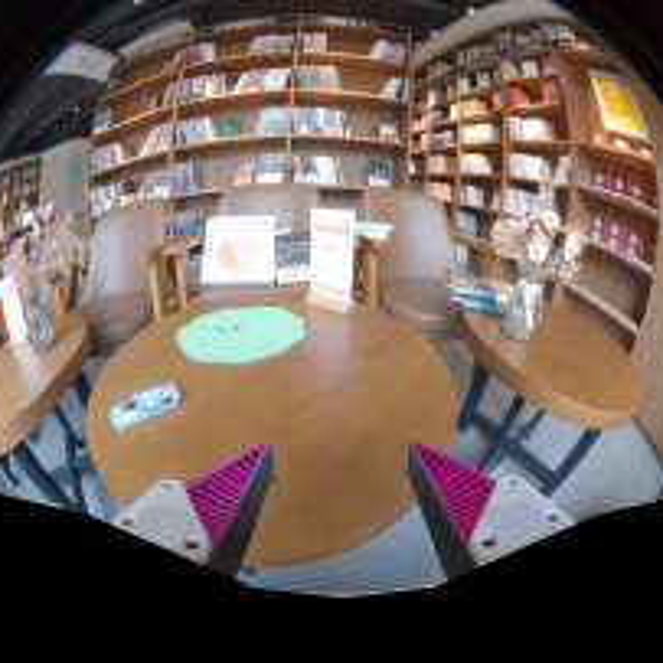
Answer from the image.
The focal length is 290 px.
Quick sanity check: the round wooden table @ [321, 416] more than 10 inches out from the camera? yes
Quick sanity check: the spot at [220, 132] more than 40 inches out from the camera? yes
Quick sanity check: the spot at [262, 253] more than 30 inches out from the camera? yes
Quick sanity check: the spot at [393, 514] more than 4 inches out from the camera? yes
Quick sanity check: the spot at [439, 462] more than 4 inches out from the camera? yes
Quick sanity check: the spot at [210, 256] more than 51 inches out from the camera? no
